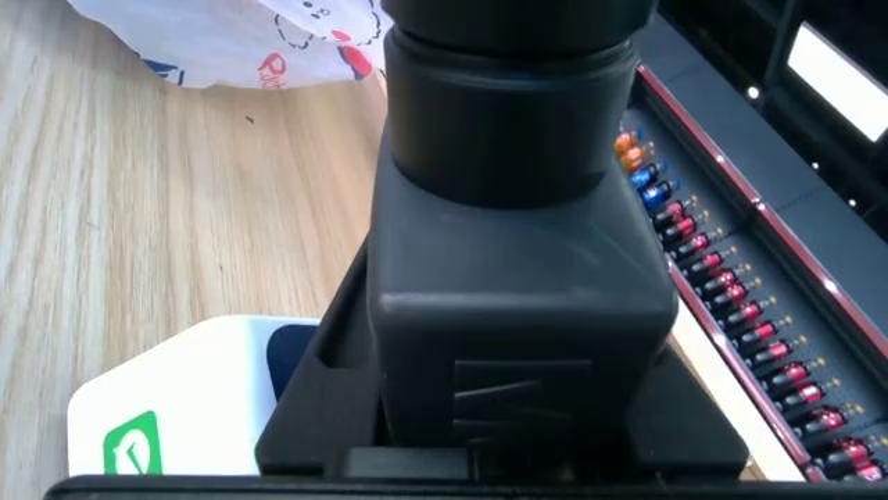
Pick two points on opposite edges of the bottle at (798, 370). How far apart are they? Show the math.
True size: about 20.1 cm
Edges: (762, 385), (823, 360)
Apparent size = sqrt((823 - 762)^2 + (385 - 360)^2) = 66 px
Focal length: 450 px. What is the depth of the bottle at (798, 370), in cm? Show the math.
Depth = focal length * true size / apparent size = 450 * 20.1 / 66 = 137.0 cm
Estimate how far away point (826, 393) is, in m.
1.406
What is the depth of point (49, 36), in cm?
18.0
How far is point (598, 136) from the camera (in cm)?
6.1
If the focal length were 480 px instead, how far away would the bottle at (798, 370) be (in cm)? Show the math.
Depth = focal length * true size / apparent size = 480 * 20.1 / 66 = 146.2 cm
